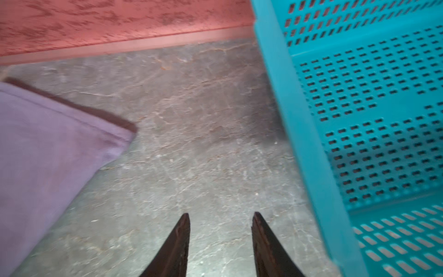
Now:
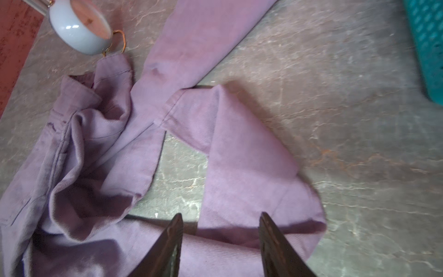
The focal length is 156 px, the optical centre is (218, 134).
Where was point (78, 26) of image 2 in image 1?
out of view
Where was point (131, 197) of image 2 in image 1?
out of view
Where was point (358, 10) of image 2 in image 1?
[243, 114]
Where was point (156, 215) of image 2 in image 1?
out of view
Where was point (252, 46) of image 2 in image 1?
[139, 163]
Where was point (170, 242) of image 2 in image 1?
on the gripper
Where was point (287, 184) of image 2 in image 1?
out of view
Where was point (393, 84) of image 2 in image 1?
[285, 200]
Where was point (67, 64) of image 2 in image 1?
out of view
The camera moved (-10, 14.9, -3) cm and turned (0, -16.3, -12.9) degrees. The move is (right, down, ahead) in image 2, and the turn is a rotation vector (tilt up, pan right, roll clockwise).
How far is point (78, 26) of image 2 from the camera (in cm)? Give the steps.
Match in image 1: out of view, so can't triangulate
Depth ≈ 26.0 cm
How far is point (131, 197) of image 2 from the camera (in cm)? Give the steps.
Match in image 1: out of view, so can't triangulate
Depth ≈ 24.8 cm
